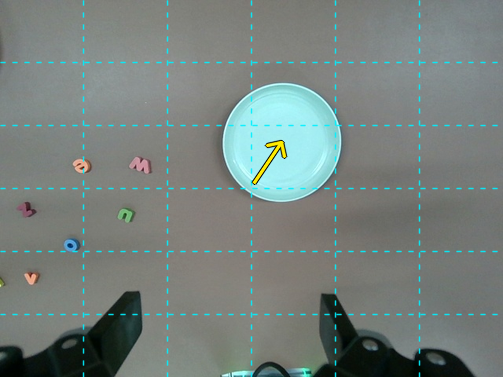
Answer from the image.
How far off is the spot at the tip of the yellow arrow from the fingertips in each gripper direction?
Move 6 cm to the right, 10 cm up and 38 cm forward.
